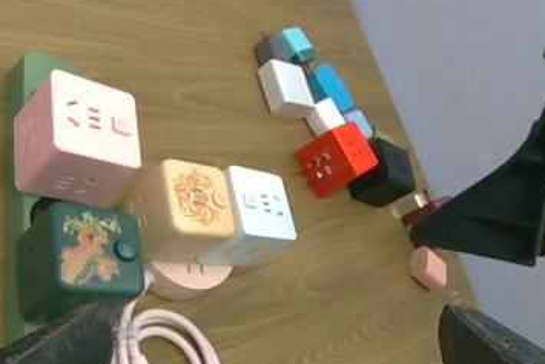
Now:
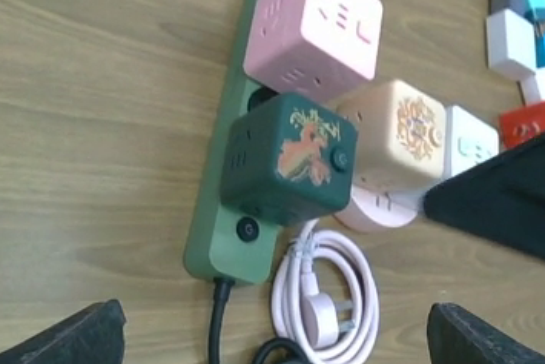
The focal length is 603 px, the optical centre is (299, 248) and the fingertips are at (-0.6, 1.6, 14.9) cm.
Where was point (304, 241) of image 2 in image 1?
[125, 328]
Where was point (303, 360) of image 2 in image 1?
out of view
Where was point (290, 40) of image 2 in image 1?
[48, 153]
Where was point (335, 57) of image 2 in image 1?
[96, 157]
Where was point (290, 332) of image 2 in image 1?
out of view
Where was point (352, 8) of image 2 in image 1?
[102, 108]
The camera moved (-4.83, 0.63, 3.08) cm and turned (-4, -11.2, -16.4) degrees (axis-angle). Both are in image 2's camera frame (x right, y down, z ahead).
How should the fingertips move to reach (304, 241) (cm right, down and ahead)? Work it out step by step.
Same point in image 1: (125, 328)
Lens distortion: small
Corrected for the turn = (125, 328) rotated by (4, 11.2, 16.4) degrees = (238, 250)
Parallax in x = 238 − 304 = -66 px
Pixels from centre = 238 − 299 = -61 px
Depth = (focal length × move right − pixels from centre × move ahead) / parallax = (603 × (-4.83) − (-61) × 3.08) / (-66) = (-2912.49 − (-187.88)) / (-66) = -2724.61 / (-66) = 41.3 cm
Right of the camera = (x − centre x) × depth / focal length = (304 − 299) × 41.3 / 603 = 0.3 cm
Down from the camera = (y − centre y) × depth / focal length = (241 − 248) × 41.3 / 603 = -0.5 cm
From the fingertips = (right, down, depth) − fingertips = (0.3, -0.5, 41.3) − (-0.6, 1.6, 14.9) = (0.9, -2.1, 26.4) cm
Is that point where the fingertips would close? no
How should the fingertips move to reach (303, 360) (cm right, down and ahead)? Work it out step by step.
Same point in image 1: out of view, so can't triangulate
Depth by eye ≈ 37.9 cm
Right of the camera = (x − centre x) × depth / focal length = (303 − 299) × 37.9 / 603 = 0.3 cm
Down from the camera = (y − centre y) × depth / focal length = (360 − 248) × 37.9 / 603 = 7.0 cm
From the fingertips = (right, down, depth) − fingertips = (0.3, 7.0, 37.9) − (-0.6, 1.6, 14.9) = (0.9, 5.4, 23.0) cm
Is that point where the fingertips would close? no
